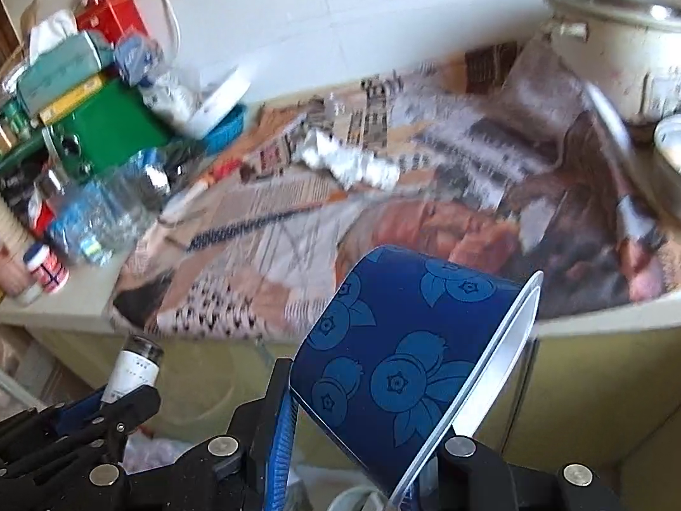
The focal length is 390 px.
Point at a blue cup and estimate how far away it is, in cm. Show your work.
Position in the image: (397, 358)
Edge pixels: (334, 442), (460, 267)
Span in the image = √((460 − 334)² + (442 − 267)²) = 216 px
Actual span ≈ 5.5 cm
Distance = focal length × actual span ÷ span in the image = 390 × 5.5 ÷ 216 = 9.9 cm
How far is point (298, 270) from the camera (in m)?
0.419
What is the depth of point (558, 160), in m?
0.417
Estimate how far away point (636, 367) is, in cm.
36.9
